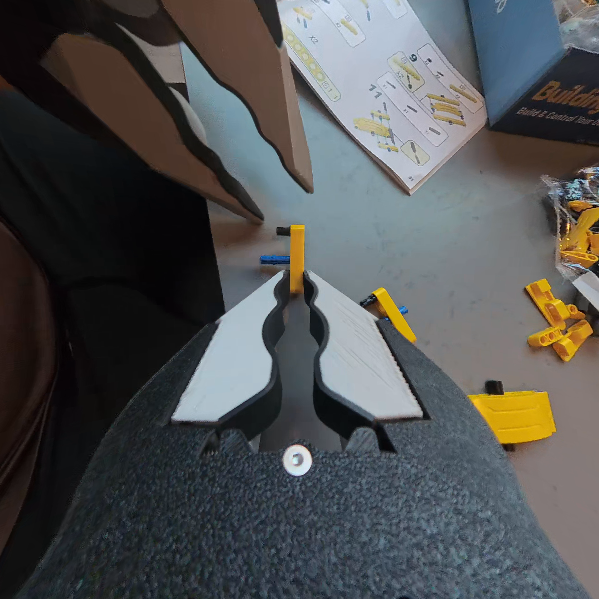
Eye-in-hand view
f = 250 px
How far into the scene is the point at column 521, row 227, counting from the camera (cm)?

19.5 centimeters

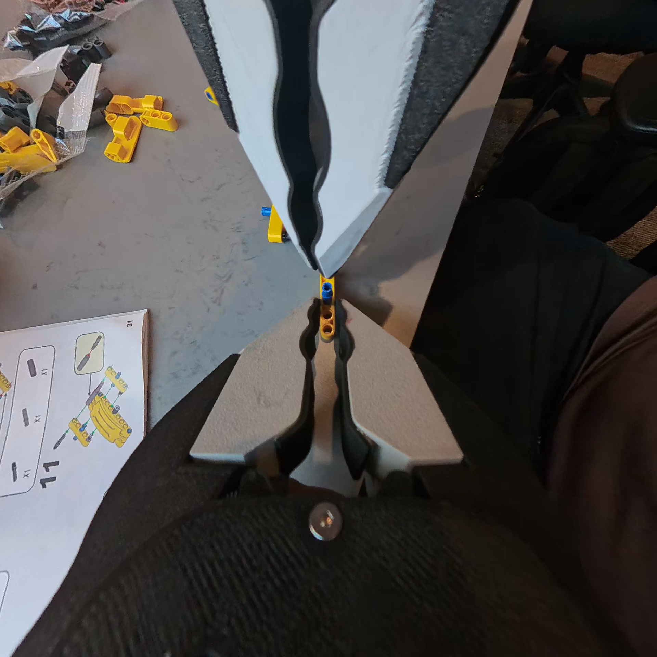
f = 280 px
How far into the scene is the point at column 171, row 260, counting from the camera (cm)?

16.3 centimeters

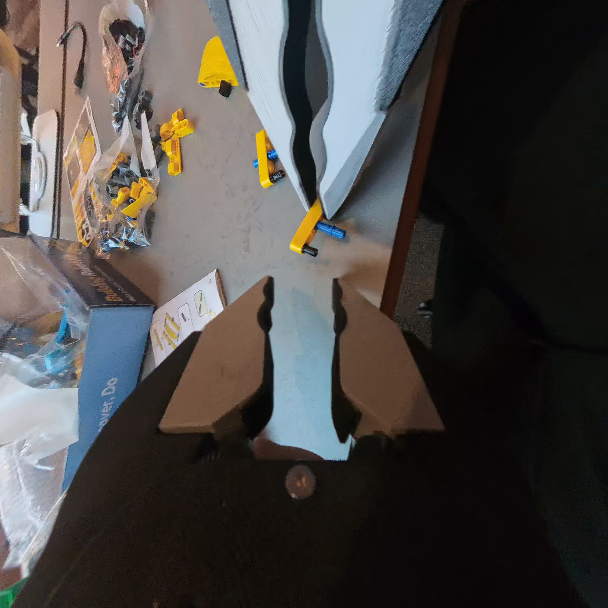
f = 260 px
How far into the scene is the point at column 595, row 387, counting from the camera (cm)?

16.3 centimeters

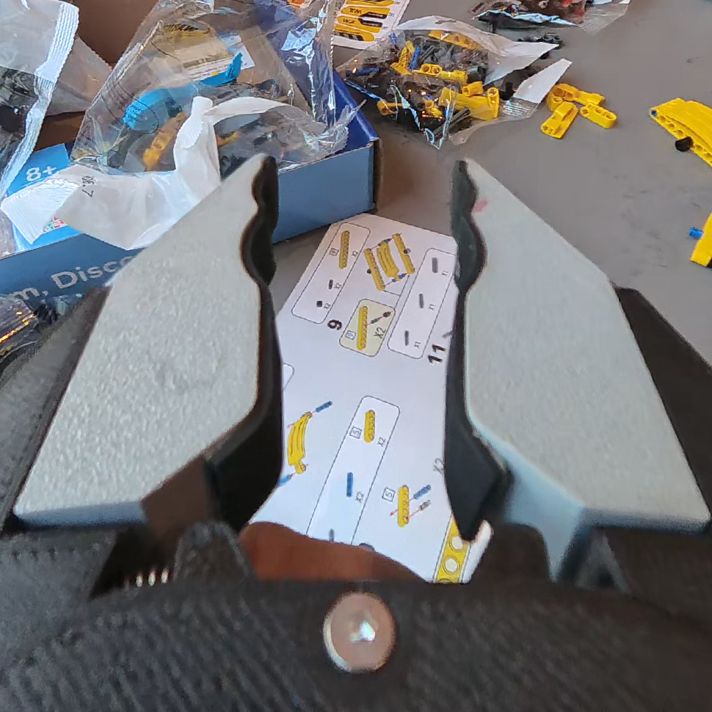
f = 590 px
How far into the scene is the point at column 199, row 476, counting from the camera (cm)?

7.2 centimeters

